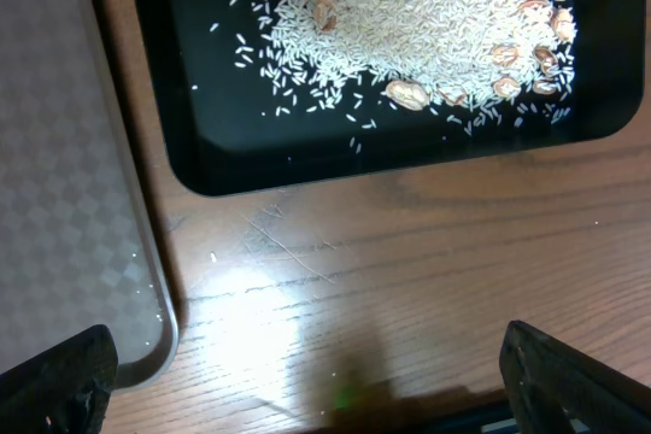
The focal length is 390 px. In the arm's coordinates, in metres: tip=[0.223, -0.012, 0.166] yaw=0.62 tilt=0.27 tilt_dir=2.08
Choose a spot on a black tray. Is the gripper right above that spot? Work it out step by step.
Black tray: at (240, 151)
Where the gripper would land: (293, 223)
Error right in the image ≈ -0.036 m
Error up in the image ≈ 0.050 m
Image right, in the arm's axes = (cos(yaw), sin(yaw)) = (cos(0.62), sin(0.62)) = (0.814, 0.581)
Image up, in the arm's axes = (-sin(yaw), cos(yaw)) = (-0.581, 0.814)
Move = error right × image right + error up × image up = -0.036 × (0.814, 0.581) + 0.050 × (-0.581, 0.814) = (-0.058, 0.020) m
New position = tip + move = (0.223, -0.012) + (-0.058, 0.020) = (0.165, 0.008) m
Distance to move = √((-0.058)² + 0.020²) = 0.061 m
Lined up (within 0.02 m)? 0.061 ≥ 0.02, so no
